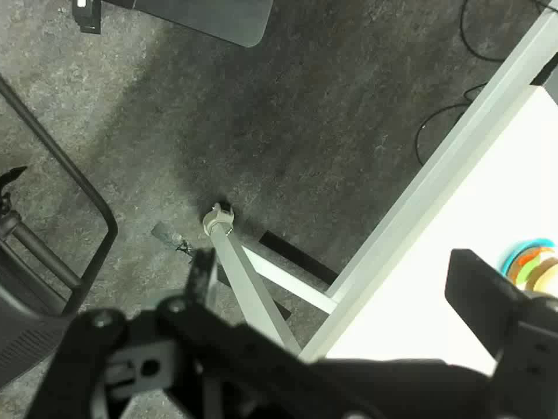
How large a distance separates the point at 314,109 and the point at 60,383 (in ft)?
4.223

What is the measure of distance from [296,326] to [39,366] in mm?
852

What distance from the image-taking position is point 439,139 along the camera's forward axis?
1.471 meters

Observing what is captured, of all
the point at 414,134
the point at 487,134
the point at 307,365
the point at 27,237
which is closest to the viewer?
the point at 307,365

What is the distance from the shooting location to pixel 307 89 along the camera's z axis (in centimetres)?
129.2

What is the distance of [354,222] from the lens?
1470mm

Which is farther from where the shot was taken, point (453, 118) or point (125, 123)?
point (453, 118)

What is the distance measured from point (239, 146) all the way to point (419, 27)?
2.156 ft

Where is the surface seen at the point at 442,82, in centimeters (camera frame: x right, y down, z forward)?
(52.0, -40.7, 141.2)

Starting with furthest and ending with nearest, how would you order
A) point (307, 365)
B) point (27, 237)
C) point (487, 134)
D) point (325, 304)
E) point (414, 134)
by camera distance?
point (414, 134) > point (325, 304) > point (27, 237) > point (487, 134) > point (307, 365)

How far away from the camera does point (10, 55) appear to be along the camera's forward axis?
103.0 cm

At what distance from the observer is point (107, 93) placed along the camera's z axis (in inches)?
44.40

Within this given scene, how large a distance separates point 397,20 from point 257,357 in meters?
1.406

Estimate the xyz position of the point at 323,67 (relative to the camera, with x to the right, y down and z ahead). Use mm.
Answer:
(131, -422, 1287)

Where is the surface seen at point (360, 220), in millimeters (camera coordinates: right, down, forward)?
(275, 37, 1476)

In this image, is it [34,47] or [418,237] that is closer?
[418,237]

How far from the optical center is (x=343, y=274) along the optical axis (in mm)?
1450

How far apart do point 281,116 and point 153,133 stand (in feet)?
1.262

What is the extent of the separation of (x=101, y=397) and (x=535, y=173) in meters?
0.632

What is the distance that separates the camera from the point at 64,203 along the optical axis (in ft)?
3.861

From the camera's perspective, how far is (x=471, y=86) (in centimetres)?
145.2

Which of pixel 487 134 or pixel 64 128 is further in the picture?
pixel 64 128

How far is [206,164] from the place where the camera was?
1271 mm
